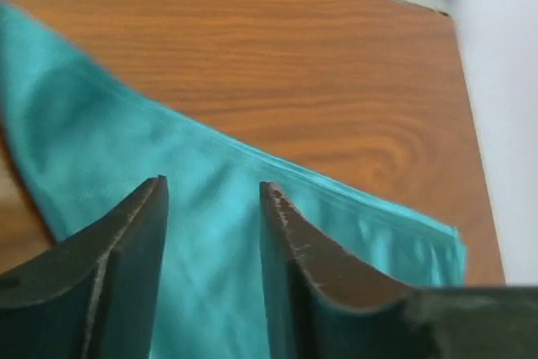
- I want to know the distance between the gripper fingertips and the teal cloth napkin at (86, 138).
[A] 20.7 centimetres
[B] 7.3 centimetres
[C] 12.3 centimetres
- B
